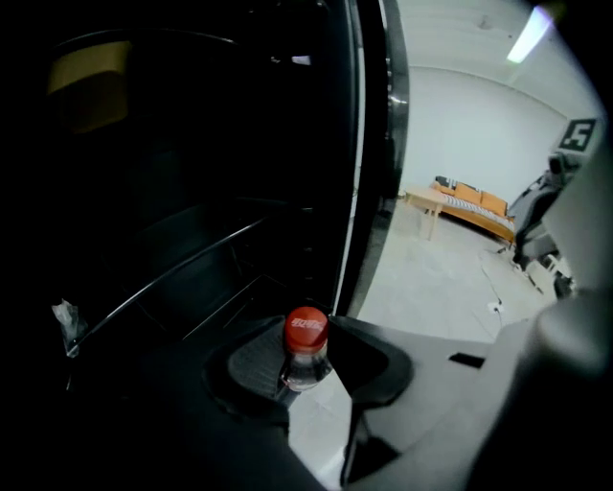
How much farther from the camera is point x=428, y=264 than the soda bottle at x=304, y=347 (inches)? -> 39.4 inches
How much farther from the camera is point x=436, y=260 than point x=421, y=305 (inches)? -> 14.2 inches
How much farther from the camera is point x=420, y=214 than point x=403, y=303 (inches)? -> 51.1 inches
How much farther from the camera is point x=410, y=188 than point x=428, y=288 (inches)? -> 24.2 inches
What is the true 3D distance from point x=428, y=288 to the soda bottle at x=304, y=347 (inches)? -> 48.2 inches
